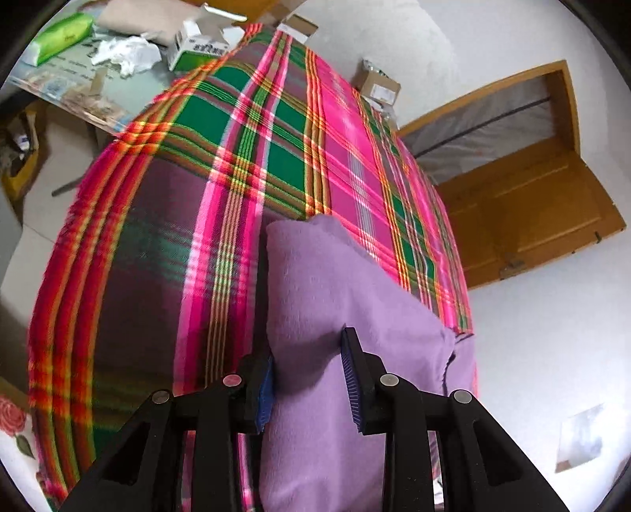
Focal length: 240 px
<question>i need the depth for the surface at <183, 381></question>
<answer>Approx. 3 inches.</answer>
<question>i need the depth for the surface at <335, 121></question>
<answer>Approx. 11 inches.</answer>
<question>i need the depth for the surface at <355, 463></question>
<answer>Approx. 5 inches.</answer>
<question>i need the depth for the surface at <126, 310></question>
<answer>Approx. 3 inches.</answer>
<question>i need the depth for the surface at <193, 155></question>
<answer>Approx. 5 inches.</answer>
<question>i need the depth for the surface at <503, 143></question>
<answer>Approx. 54 inches.</answer>
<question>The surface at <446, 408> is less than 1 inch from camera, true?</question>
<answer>No.</answer>
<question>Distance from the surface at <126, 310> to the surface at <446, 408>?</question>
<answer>Approx. 5 inches.</answer>
